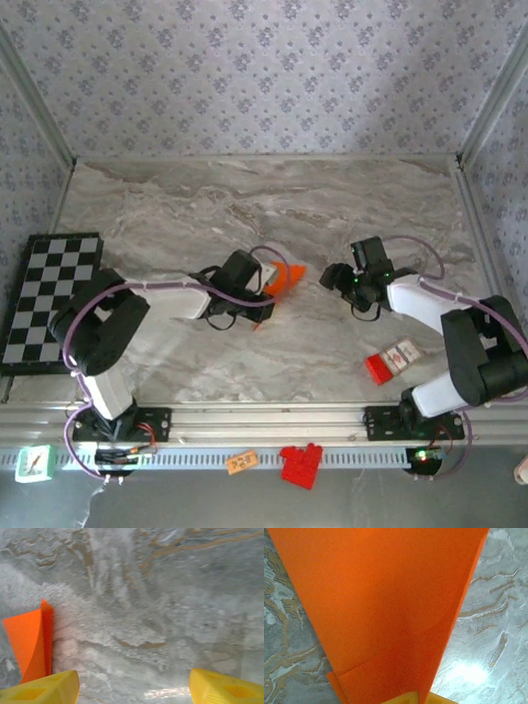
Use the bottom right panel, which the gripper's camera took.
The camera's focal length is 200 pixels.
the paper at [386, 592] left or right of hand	left
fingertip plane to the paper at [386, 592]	22 millimetres
